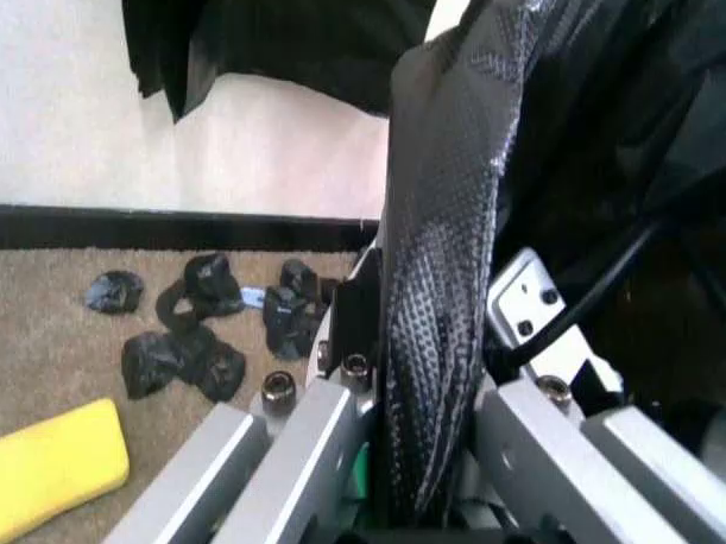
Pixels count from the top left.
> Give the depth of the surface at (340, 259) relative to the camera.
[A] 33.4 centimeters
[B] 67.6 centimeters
[B] 67.6 centimeters
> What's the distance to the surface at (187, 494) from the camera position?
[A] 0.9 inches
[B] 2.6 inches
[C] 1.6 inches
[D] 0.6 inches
[B] 2.6 inches
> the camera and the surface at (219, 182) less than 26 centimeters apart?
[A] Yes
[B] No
[B] No
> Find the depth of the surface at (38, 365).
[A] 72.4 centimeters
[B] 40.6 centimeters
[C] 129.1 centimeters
[B] 40.6 centimeters
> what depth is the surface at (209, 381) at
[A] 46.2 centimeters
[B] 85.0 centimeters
[A] 46.2 centimeters
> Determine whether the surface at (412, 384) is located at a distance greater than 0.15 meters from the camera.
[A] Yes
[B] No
[B] No
